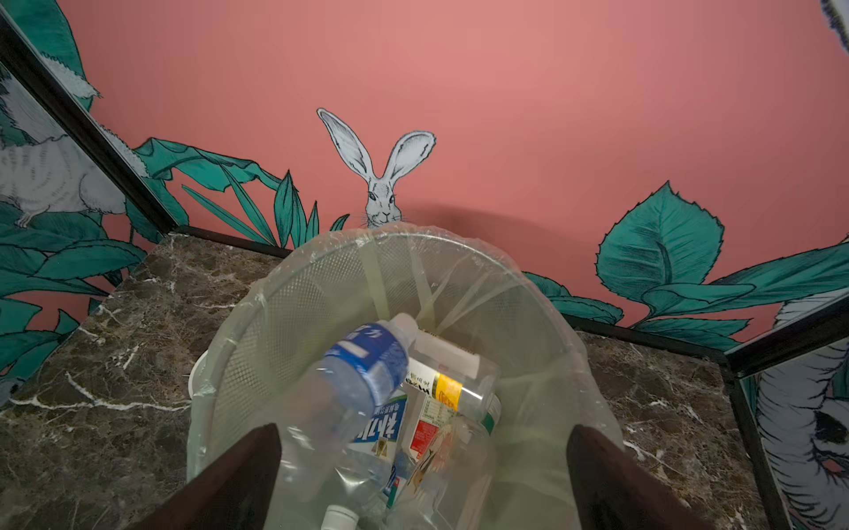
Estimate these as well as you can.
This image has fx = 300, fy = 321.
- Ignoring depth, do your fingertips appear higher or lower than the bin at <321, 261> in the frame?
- lower
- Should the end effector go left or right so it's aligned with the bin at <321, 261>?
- left
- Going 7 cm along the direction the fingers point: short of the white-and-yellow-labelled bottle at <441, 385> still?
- yes
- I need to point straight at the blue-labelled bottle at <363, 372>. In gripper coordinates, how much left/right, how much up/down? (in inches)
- left: 1.8 in / down: 3.7 in
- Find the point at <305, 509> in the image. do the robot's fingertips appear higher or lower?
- higher
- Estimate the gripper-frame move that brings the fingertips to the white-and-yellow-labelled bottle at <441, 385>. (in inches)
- right: 0.9 in / down: 5.6 in / forward: 6.3 in
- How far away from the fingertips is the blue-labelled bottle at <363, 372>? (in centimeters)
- 16.5 cm
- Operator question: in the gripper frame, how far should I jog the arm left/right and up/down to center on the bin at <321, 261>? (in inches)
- left: 3.4 in / down: 0.9 in
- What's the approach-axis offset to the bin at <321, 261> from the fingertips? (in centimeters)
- 18.1 cm
